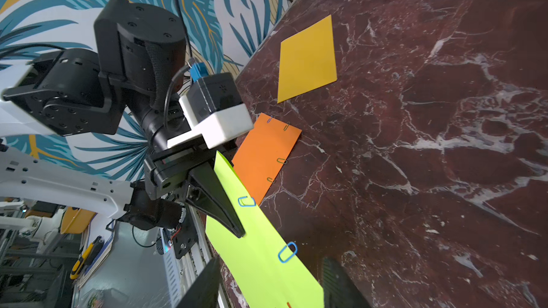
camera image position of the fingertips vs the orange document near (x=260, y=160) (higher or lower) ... lower
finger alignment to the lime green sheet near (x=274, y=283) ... 3 millimetres to the right and 109 millimetres down
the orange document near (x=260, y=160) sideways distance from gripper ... 26 millimetres to the left
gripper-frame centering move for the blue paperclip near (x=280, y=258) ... 8 millimetres to the right and 67 millimetres down
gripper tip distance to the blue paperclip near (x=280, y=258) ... 88 millimetres
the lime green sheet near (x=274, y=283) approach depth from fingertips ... 62 millimetres
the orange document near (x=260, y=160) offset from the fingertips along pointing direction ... 348 millimetres
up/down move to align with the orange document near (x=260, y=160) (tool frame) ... 136 millimetres down
